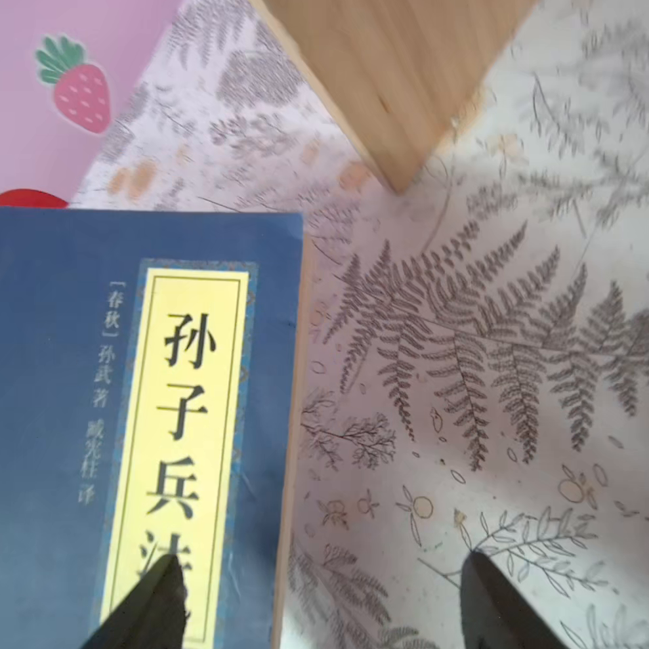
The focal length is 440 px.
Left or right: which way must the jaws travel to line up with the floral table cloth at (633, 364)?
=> Confirmed: right.
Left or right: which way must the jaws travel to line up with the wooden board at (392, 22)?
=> Confirmed: right.
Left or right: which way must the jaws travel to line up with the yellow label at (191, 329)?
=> Confirmed: left.
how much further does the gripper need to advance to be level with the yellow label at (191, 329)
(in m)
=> About 0.045 m along the axis.
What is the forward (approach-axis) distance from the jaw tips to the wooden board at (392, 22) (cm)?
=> Close to 15.5 cm.
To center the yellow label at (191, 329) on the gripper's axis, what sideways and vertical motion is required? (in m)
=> Go 0.034 m left and 0.034 m up.
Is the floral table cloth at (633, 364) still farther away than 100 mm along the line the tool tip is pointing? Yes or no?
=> No.
